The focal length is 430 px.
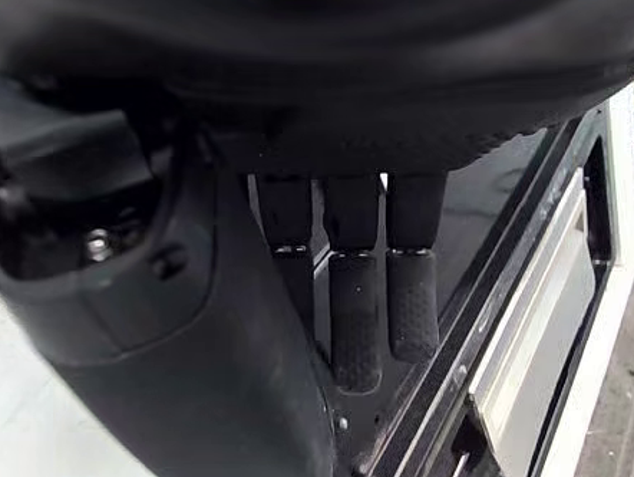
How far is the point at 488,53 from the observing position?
0.053 metres

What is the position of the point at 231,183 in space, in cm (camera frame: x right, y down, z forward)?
(-1.2, -0.8, 6.1)

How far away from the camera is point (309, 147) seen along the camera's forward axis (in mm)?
80

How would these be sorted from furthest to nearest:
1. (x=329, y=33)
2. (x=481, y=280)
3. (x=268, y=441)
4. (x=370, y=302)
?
(x=481, y=280) → (x=370, y=302) → (x=268, y=441) → (x=329, y=33)

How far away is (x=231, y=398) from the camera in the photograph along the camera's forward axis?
0.064 meters

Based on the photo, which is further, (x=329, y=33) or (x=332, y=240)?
(x=332, y=240)

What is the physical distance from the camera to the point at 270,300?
67 millimetres

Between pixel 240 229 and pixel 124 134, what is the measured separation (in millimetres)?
19

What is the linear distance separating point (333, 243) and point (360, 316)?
2.5 centimetres

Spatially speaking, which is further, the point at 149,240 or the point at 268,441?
the point at 268,441

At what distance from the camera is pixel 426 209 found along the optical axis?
133mm

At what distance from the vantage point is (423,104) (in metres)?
0.061

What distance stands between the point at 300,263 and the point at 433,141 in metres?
0.067

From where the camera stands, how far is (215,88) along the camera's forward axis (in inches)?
2.18

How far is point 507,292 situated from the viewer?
32.1 centimetres

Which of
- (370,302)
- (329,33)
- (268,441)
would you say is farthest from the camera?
(370,302)

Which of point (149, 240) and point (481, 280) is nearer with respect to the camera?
point (149, 240)

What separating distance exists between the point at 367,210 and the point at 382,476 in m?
0.165

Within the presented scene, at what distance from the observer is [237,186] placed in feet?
0.206

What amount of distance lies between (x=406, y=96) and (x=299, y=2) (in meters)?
0.020

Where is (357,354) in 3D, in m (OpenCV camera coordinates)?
(0.013, 0.036, 0.133)

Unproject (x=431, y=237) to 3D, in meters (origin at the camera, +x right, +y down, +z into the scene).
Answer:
(0.037, 0.000, 0.139)
